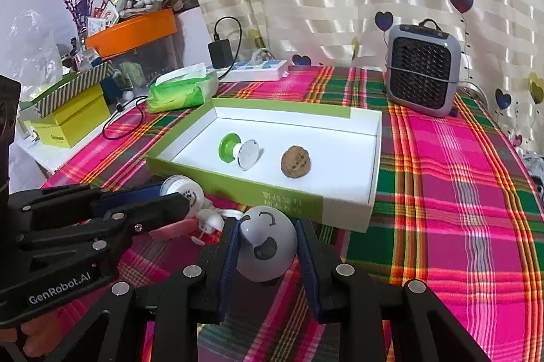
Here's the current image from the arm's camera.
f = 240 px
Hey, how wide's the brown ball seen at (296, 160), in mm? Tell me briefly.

Side to side, the width of the brown ball seen at (296, 160) is about 28 millimeters.

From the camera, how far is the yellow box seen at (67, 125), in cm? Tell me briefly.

The yellow box seen at (67, 125) appears at a camera distance of 39.2 centimeters.

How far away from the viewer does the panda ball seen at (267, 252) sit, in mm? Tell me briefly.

From the viewpoint of this photo, the panda ball seen at (267, 252) is 111 millimeters away.

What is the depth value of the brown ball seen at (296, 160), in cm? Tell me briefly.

The brown ball seen at (296, 160) is at a depth of 22.4 centimeters.

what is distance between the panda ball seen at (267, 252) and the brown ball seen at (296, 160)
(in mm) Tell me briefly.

The panda ball seen at (267, 252) and the brown ball seen at (296, 160) are 126 millimeters apart.

